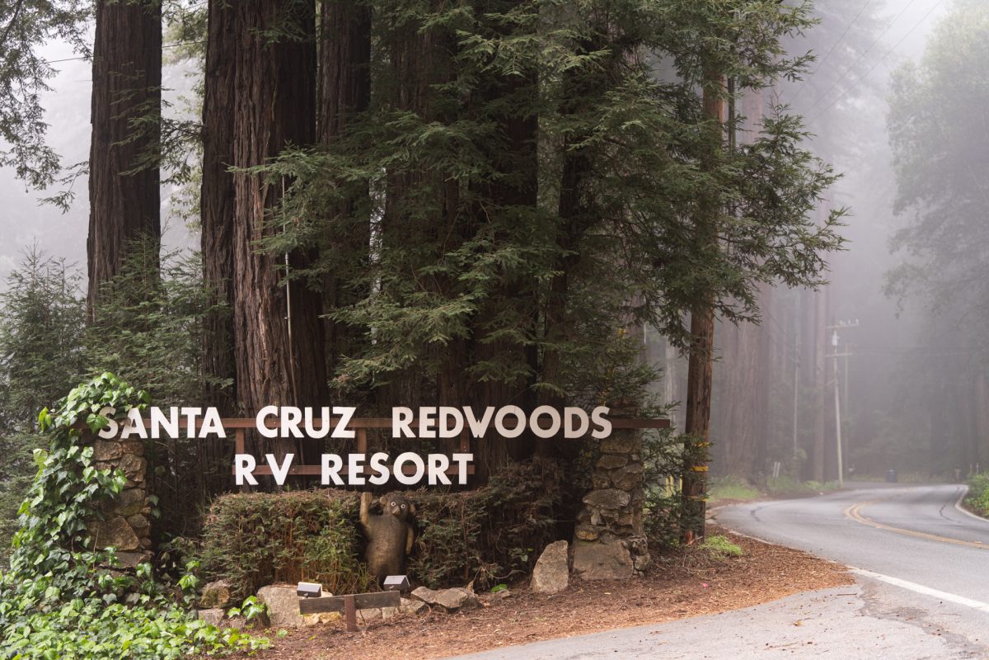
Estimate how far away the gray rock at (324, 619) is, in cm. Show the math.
Opposite edges: (303, 621), (341, 616)
Physical span: about 37.1 cm
Span in the image = sqrt((341 - 303)^2 + (621 - 616)^2) = 38 px
Focal length: about 920 px
Depth = focal length * physical span / span in the image = 920 * 37.1 / 38 = 898.2 cm
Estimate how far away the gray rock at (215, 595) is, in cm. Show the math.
Opposite edges: (200, 594), (231, 594)
Physical span: about 30.6 cm
Span in the image = 231 - 200 = 31 px
Depth = focal length * physical span / span in the image = 920 * 30.6 / 31 = 908.1 cm
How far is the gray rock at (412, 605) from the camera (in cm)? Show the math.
Opposite edges: (399, 606), (428, 609)
Physical span: about 29.2 cm
Span in the image = sqrt((428 - 399)^2 + (609 - 606)^2) = 29 px
Depth = focal length * physical span / span in the image = 920 * 29.2 / 29 = 926.3 cm
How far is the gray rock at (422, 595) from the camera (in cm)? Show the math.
Opposite edges: (411, 591), (437, 600)
Physical span: about 27.6 cm
Span in the image = sqrt((437 - 411)^2 + (600 - 591)^2) = 28 px
Depth = focal length * physical span / span in the image = 920 * 27.6 / 28 = 906.9 cm
